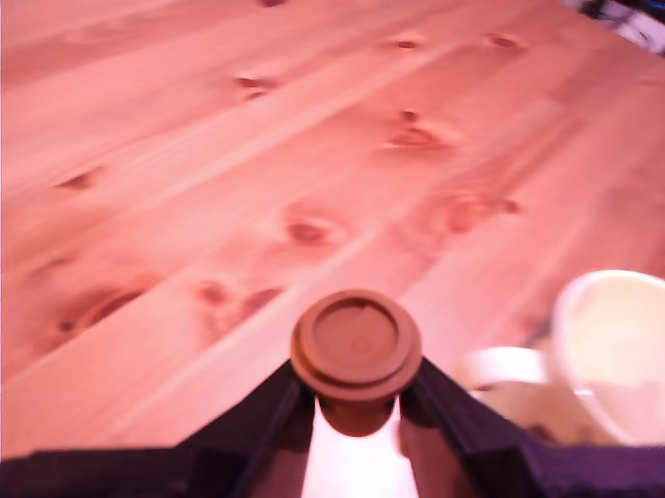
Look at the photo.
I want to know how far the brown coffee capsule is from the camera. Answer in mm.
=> Roughly 101 mm from the viewpoint.
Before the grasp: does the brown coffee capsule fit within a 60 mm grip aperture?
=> yes
